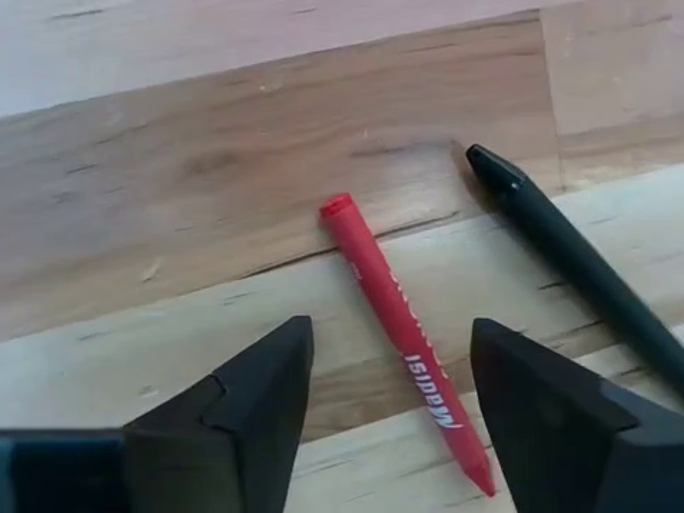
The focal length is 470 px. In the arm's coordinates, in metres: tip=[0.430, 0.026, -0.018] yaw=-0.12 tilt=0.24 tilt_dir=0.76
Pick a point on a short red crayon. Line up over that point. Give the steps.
Short red crayon: at (415, 349)
Spot straight below the gripper: (398, 342)
Gap right in the image ≈ 0.002 m
Gap up in the image ≈ 0.001 m
Image right, in the arm's axes = (cos(yaw), sin(yaw)) = (cos(-0.12), sin(-0.12)) = (0.993, -0.120)
Image up, in the arm's axes = (-sin(yaw), cos(yaw)) = (0.120, 0.993)
Move = gap right × image right + gap up × image up = 0.002 × (0.993, -0.120) + 0.001 × (0.120, 0.993) = (0.002, 0.001) m
Goal = tip + move = (0.430, 0.026) + (0.002, 0.001) = (0.432, 0.027) m
Length of the move = √(0.002² + 0.001²) = 0.002 m
Already lined up (within 0.02 m)? 0.002 < 0.02, so yes
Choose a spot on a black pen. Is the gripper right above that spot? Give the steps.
Black pen: at (594, 286)
Spot straight below the gripper: (398, 342)
Gap right in the image ≈ 0.044 m
Gap up in the image ≈ 0.013 m
Image right, in the arm's axes = (cos(yaw), sin(yaw)) = (cos(-0.12), sin(-0.12)) = (0.993, -0.120)
Image up, in the arm's axes = (-sin(yaw), cos(yaw)) = (0.120, 0.993)
Move = gap right × image right + gap up × image up = 0.044 × (0.993, -0.120) + 0.013 × (0.120, 0.993) = (0.045, 0.008) m
Goal = tip + move = (0.430, 0.026) + (0.045, 0.008) = (0.475, 0.034) m
Length of the move = √(0.045² + 0.008²) = 0.046 m
Lined up (within 0.02 m)? 0.046 ≥ 0.02, so no
